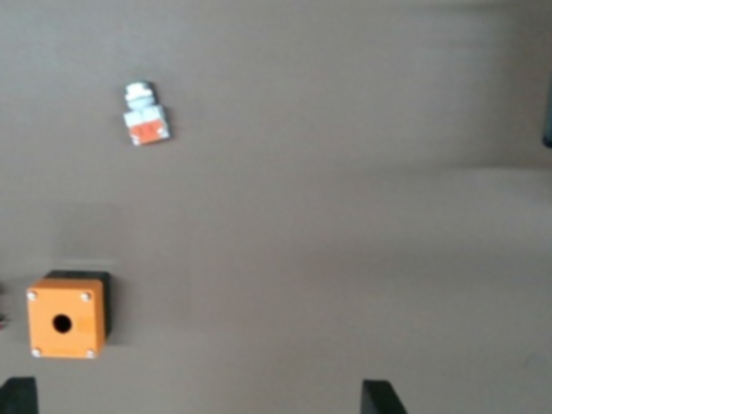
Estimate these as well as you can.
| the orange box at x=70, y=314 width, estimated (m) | 0.084 |
